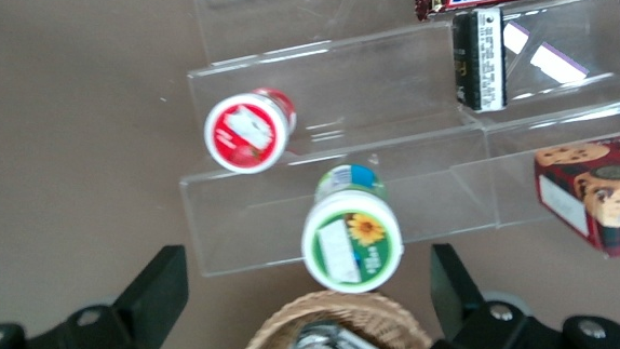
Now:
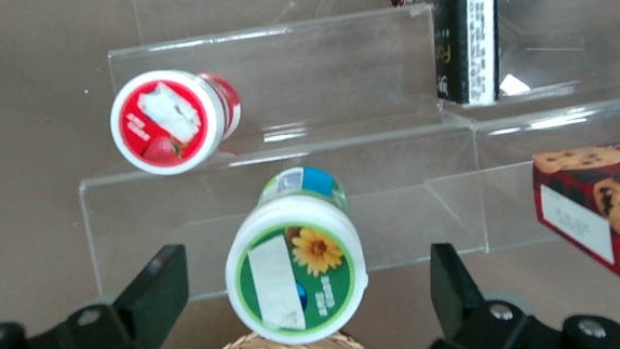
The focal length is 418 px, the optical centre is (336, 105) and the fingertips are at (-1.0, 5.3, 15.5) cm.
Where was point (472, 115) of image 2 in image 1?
[484, 118]
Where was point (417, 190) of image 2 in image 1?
[440, 179]
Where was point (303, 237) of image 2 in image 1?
[356, 220]
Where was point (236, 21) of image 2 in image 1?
[285, 37]
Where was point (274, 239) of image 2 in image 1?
[336, 221]
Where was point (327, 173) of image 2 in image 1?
[368, 168]
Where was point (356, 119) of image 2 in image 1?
[390, 120]
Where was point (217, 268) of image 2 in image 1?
[287, 241]
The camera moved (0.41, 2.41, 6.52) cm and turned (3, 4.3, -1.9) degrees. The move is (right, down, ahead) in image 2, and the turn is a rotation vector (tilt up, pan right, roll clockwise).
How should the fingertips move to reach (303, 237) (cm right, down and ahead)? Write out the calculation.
Same point in image 1: (356, 220)
Lens distortion: small
Without the rotation = (356, 220) rotated by (-3, -4.3, 1.9) degrees = (320, 244)
Disparity in x = 320 - 303 = 17 px
Pixels from centre = 320 - 336 = -16 px
Depth = (focal length * move right - pixels from centre * move ahead) / disparity = (418 * 0.41 - (-16) * 6.52) / 17 = (171.38 - (-104.32)) / 17 = 275.7 / 17 = 16.2 cm
Right of the camera = (x - centre x) * depth / focal length = (303 - 336) * 16.2 / 418 = -1.3 cm
Down from the camera = (y - centre y) * depth / focal length = (237 - 105) * 16.2 / 418 = 5.1 cm
Offset = (right, down, depth) - fingertips = (-1.3, 5.1, 16.2) - (-1.0, 5.3, 15.5) = (-0.3, -0.2, 0.7) cm
Would the fingertips close on that exact spot? maybe
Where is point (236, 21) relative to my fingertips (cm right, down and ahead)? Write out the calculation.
Same point in image 1: (285, 37)
Lens distortion: small
Without the rotation = (285, 37) rotated by (-3, -4.3, 1.9) degrees = (255, 56)
Disparity in y = 56 - 21 = 35 px
Pixels from centre = 56 - 105 = -49 px
Depth = (focal length * move down - pixels from centre * move ahead) / disparity = (418 * 2.41 - (-49) * 6.52) / 35 = (1007.38 - (-319.48)) / 35 = 1326.86 / 35 = 37.9 cm
Right of the camera = (x - centre x) * depth / focal length = (236 - 336) * 37.9 / 418 = -9.1 cm
Down from the camera = (y - centre y) * depth / focal length = (21 - 105) * 37.9 / 418 = -7.6 cm
Offset = (right, down, depth) - fingertips = (-9.1, -7.6, 37.9) - (-1.0, 5.3, 15.5) = (-8.1, -12.9, 22.4) cm
Would the fingertips close on that exact spot? no
